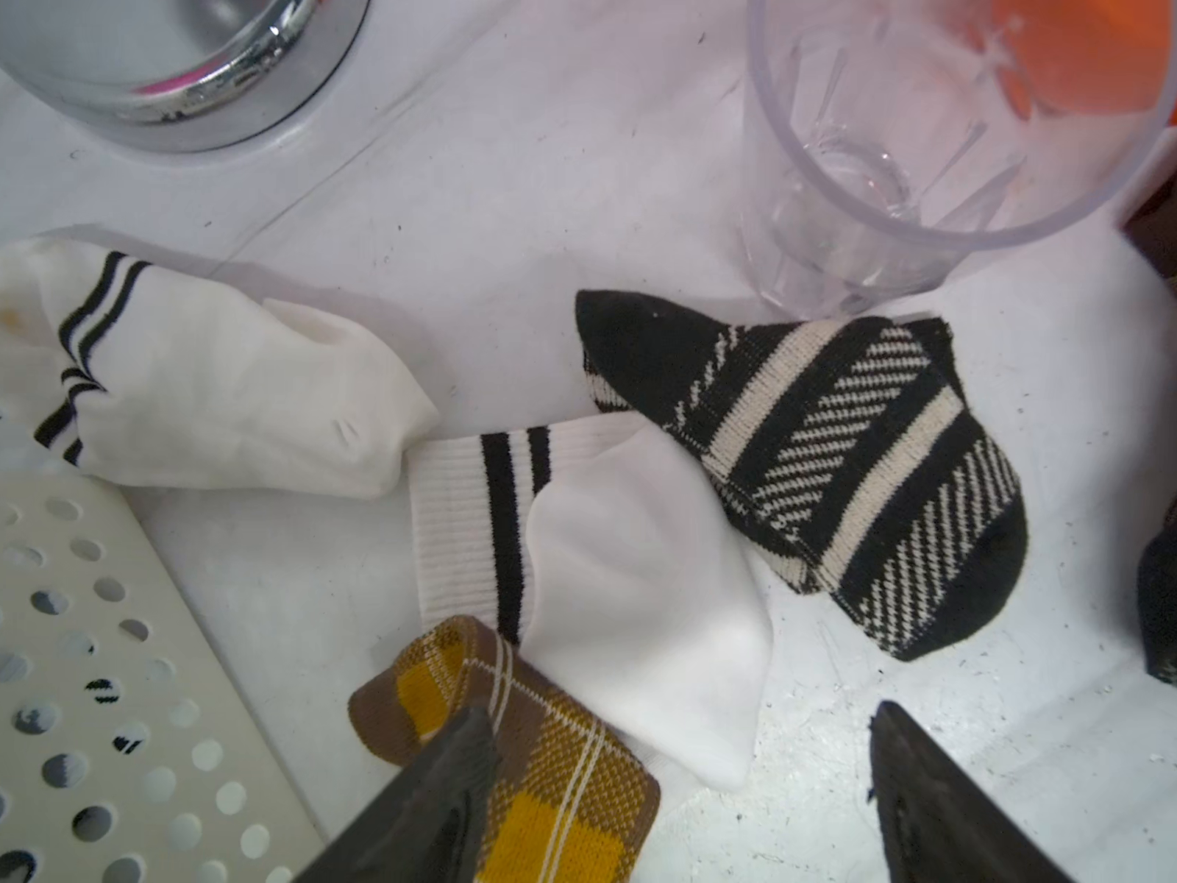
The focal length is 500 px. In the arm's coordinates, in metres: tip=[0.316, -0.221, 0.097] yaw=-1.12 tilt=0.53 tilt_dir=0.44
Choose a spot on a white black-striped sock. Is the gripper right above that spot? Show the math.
White black-striped sock: at (621, 597)
Where the gripper would land: (660, 642)
Gap right in the picture ≈ -0.011 m
Gap up in the picture ≈ 0.012 m
Picture right, in the arm's axes = (cos(yaw), sin(yaw)) = (cos(-1.12), sin(-1.12)) = (0.436, -0.900)
Picture up, in the arm's axes = (-sin(yaw), cos(yaw)) = (0.900, 0.436)
Move = gap right × picture right + gap up × picture up = -0.011 × (0.436, -0.900) + 0.012 × (0.900, 0.436) = (0.006, 0.015) m
Target = tip + move = (0.316, -0.221) + (0.006, 0.015) = (0.322, -0.206) m
Length of the move = √(0.006² + 0.015²) = 0.016 m
Lined up (within 0.02 m)? 0.016 < 0.02, so yes
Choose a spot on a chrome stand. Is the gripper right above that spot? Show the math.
Chrome stand: at (162, 68)
Where the gripper would land: (660, 642)
Gap right in the picture ≈ -0.165 m
Gap up in the picture ≈ 0.170 m
Picture right, in the arm's axes = (cos(yaw), sin(yaw)) = (cos(-1.12), sin(-1.12)) = (0.436, -0.900)
Picture up, in the arm's axes = (-sin(yaw), cos(yaw)) = (0.900, 0.436)
Move = gap right × picture right + gap up × picture up = -0.165 × (0.436, -0.900) + 0.170 × (0.900, 0.436) = (0.081, 0.223) m
Target = tip + move = (0.316, -0.221) + (0.081, 0.223) = (0.397, 0.002) m
Length of the move = √(0.081² + 0.223²) = 0.237 m
Lined up (within 0.02 m)? 0.237 ≥ 0.02, so no
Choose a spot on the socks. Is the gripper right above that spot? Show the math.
Socks: at (835, 458)
Where the gripper would land: (660, 642)
Gap right in the picture ≈ 0.053 m
Gap up in the picture ≈ 0.049 m
Picture right, in the arm's axes = (cos(yaw), sin(yaw)) = (cos(-1.12), sin(-1.12)) = (0.436, -0.900)
Picture up, in the arm's axes = (-sin(yaw), cos(yaw)) = (0.900, 0.436)
Move = gap right × picture right + gap up × picture up = 0.053 × (0.436, -0.900) + 0.049 × (0.900, 0.436) = (0.067, -0.026) m
Target = tip + move = (0.316, -0.221) + (0.067, -0.026) = (0.383, -0.247) m
Length of the move = √(0.067² + (-0.026)²) = 0.072 m
Lined up (within 0.02 m)? 0.072 ≥ 0.02, so no
